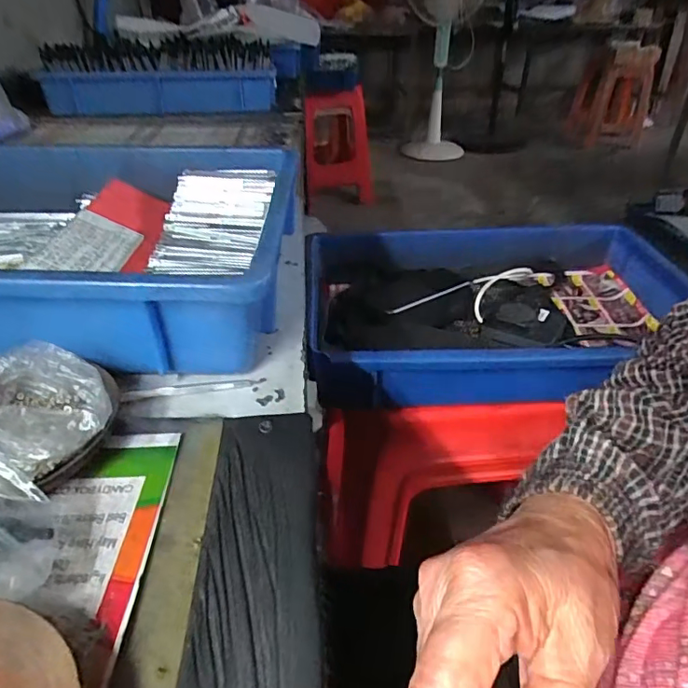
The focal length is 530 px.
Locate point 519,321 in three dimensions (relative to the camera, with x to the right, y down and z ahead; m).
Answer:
(0.187, -0.024, 0.560)

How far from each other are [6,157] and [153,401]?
0.386 m

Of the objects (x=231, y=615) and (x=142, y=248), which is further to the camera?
(x=142, y=248)

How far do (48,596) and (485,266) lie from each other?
2.078 ft

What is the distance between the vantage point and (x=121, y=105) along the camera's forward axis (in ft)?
3.249

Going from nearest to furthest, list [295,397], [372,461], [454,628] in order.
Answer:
1. [454,628]
2. [295,397]
3. [372,461]

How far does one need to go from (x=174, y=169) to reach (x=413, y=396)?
31.9 centimetres

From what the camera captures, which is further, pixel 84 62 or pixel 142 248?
pixel 84 62

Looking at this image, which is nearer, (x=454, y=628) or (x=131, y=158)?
(x=454, y=628)

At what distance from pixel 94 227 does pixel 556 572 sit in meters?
0.426

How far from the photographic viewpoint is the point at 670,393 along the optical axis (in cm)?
30.3

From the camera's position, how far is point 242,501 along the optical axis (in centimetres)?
25.0

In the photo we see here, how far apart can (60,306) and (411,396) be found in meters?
0.317

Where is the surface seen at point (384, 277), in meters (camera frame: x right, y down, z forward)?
(0.053, -0.087, 0.685)

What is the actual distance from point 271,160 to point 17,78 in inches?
27.21

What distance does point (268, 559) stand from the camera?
0.226m

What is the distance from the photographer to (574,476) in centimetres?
24.0

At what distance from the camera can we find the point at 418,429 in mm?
530

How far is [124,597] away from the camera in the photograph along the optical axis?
21.7 cm

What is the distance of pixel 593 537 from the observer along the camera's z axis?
0.210 m

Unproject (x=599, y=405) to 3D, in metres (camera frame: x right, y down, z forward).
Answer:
(0.150, 0.036, 0.309)

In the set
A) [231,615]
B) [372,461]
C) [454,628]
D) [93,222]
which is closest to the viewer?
[454,628]

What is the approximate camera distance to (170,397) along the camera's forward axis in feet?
1.067
